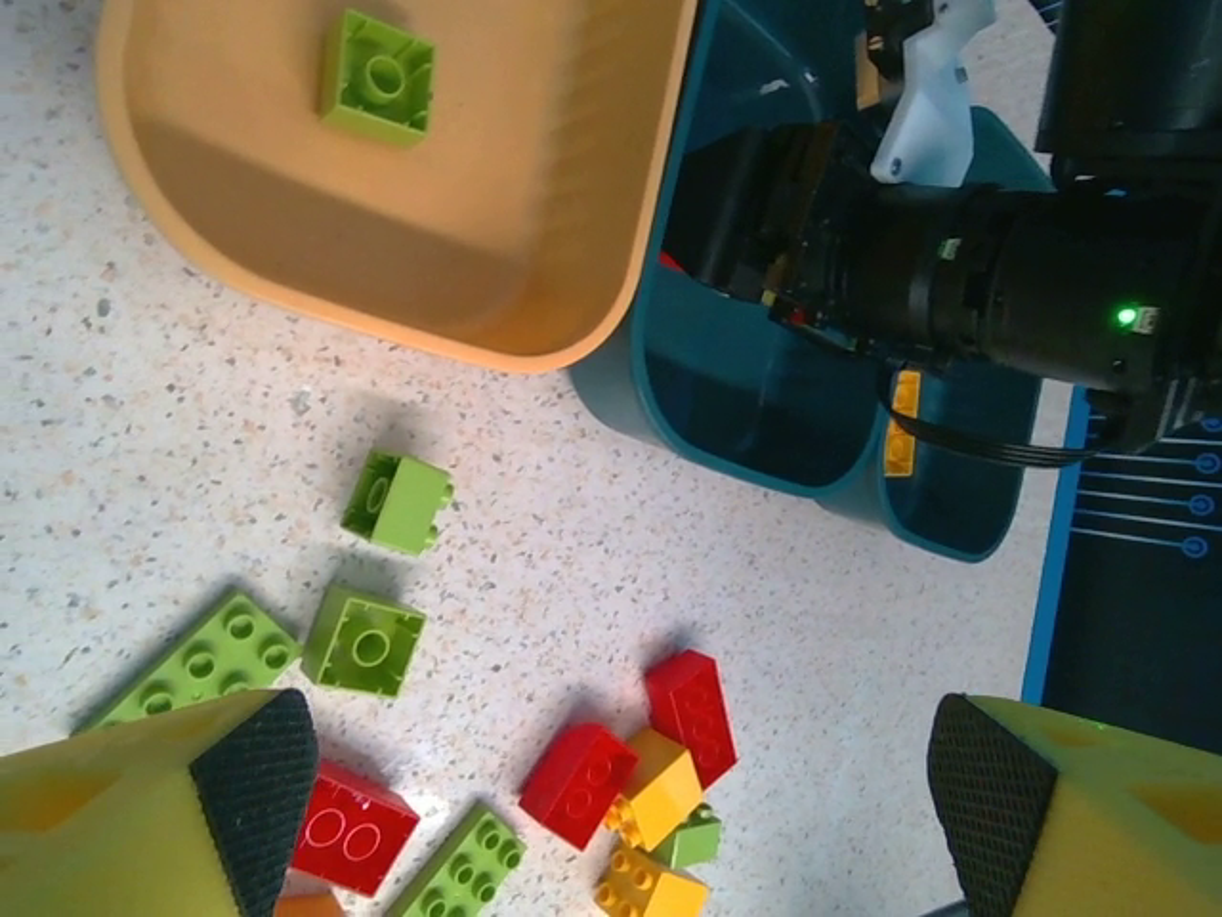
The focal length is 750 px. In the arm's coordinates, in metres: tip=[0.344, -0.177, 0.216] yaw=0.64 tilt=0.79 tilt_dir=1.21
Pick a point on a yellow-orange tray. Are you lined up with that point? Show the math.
Yellow-orange tray: at (480, 230)
Spot straight below the gripper: (231, 522)
Gap right in the image ≈ 0.092 m
Gap up in the image ≈ 0.109 m
Image right, in the arm's axes = (cos(yaw), sin(yaw)) = (cos(0.64), sin(0.64)) = (0.802, 0.597)
Image up, in the arm's axes = (-sin(yaw), cos(yaw)) = (-0.597, 0.802)
Move = gap right × image right + gap up × image up = 0.092 × (0.802, 0.597) + 0.109 × (-0.597, 0.802) = (0.009, 0.142) m
Target = tip + move = (0.344, -0.177) + (0.009, 0.142) = (0.353, -0.035) m
Length of the move = √(0.009² + 0.142²) = 0.142 m
Lined up (within 0.02 m)? 0.142 ≥ 0.02, so no
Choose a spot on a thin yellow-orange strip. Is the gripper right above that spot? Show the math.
Thin yellow-orange strip: at (900, 455)
Spot straight below the gripper: (231, 522)
Gap right in the image ≈ 0.365 m
Gap up in the image ≈ 0.008 m
Image right, in the arm's axes = (cos(yaw), sin(yaw)) = (cos(0.64), sin(0.64)) = (0.802, 0.597)
Image up, in the arm's axes = (-sin(yaw), cos(yaw)) = (-0.597, 0.802)
Move = gap right × image right + gap up × image up = 0.365 × (0.802, 0.597) + 0.008 × (-0.597, 0.802) = (0.288, 0.224) m
Target = tip + move = (0.344, -0.177) + (0.288, 0.224) = (0.632, 0.047) m
Length of the move = √(0.288² + 0.224²) = 0.365 m
Lined up (within 0.02 m)? 0.365 ≥ 0.02, so no
